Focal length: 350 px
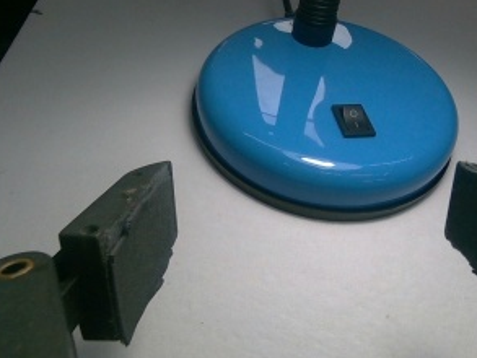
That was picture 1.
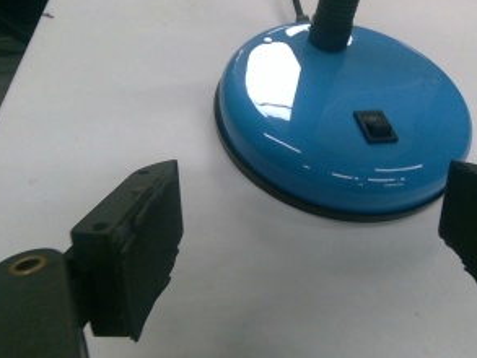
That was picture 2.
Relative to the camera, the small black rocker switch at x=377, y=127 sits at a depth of 16 cm.
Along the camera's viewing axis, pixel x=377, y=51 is 20 cm out.
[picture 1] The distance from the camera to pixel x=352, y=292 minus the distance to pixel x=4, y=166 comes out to -4 cm.
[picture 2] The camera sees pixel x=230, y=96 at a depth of 18 cm.
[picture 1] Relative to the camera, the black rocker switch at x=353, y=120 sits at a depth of 16 cm.
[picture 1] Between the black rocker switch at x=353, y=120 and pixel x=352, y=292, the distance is 7 cm.
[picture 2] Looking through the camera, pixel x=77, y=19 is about 25 cm away.
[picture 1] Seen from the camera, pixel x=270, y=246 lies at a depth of 15 cm.
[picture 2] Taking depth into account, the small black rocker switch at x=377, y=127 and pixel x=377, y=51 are 7 cm apart.
